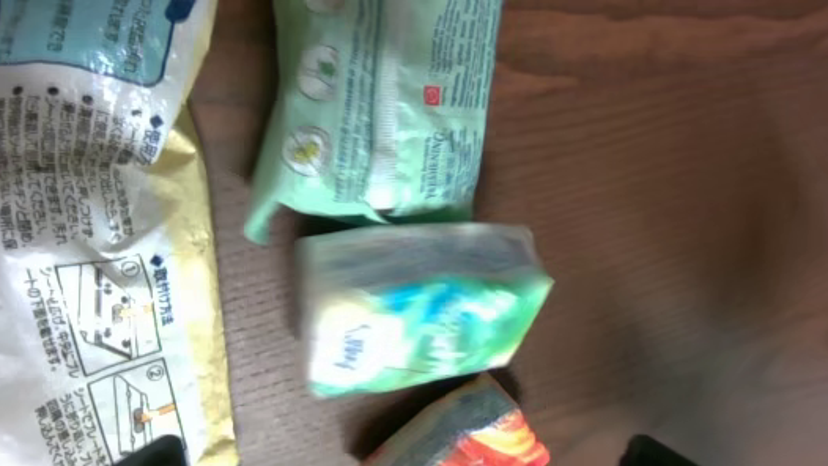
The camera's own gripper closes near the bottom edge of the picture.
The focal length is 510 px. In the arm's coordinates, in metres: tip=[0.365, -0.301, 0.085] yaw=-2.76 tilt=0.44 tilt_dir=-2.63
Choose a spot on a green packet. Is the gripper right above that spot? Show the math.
Green packet: at (372, 144)
Where the gripper would land: (306, 329)
Offset right in the image ≈ 0.019 m
Offset up in the image ≈ 0.050 m
Image right, in the arm's axes = (cos(yaw), sin(yaw)) = (cos(-2.76), sin(-2.76)) = (-0.928, -0.372)
Image up, in the arm's axes = (-sin(yaw), cos(yaw)) = (0.372, -0.928)
Move = offset right * image right + offset up * image up = 0.019 * (-0.928, -0.372) + 0.050 * (0.372, -0.928) = (0.001, -0.053) m
Target = tip + move = (0.365, -0.301) + (0.001, -0.053) = (0.366, -0.354) m
Distance to move = sqrt(0.001^2 + (-0.053)^2) = 0.053 m
Lined up (within 0.02 m)? 0.053 >= 0.02, so no
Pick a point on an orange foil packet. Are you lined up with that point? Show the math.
Orange foil packet: at (460, 458)
Where the gripper would land: (306, 329)
Offset right in the image ≈ 0.056 m
Offset up in the image ≈ -0.069 m
Image right, in the arm's axes = (cos(yaw), sin(yaw)) = (cos(-2.76), sin(-2.76)) = (-0.928, -0.372)
Image up, in the arm's axes = (-sin(yaw), cos(yaw)) = (0.372, -0.928)
Move = offset right * image right + offset up * image up = 0.056 * (-0.928, -0.372) + (-0.069) * (0.372, -0.928) = (-0.078, 0.043) m
Target = tip + move = (0.365, -0.301) + (-0.078, 0.043) = (0.287, -0.258) m
Distance to move = sqrt((-0.078)^2 + 0.043^2) = 0.089 m
Lined up (within 0.02 m)? 0.089 >= 0.02, so no
